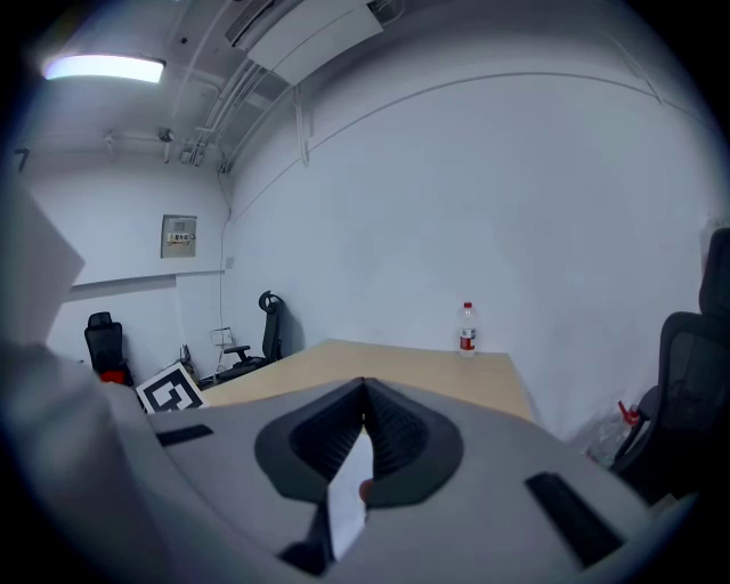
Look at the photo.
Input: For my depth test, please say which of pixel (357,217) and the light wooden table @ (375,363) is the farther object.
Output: Pixel (357,217)
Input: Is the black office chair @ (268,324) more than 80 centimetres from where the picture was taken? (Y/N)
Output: Y
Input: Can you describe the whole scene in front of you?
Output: I'm looking across a room with plain white walls, with pipes and a lit lamp overhead. My gripper is in the foreground, and beyond it is furniture including a light wooden table and black office chairs. A board with a black-and-white square pattern is off to the left.
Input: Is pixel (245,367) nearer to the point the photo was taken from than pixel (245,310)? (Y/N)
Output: Y
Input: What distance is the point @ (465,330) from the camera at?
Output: 62.5 centimetres
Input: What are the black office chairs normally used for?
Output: They are normally used for sitting on, usually while working at a desk.
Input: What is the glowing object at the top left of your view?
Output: It is a ceiling light that is switched on.
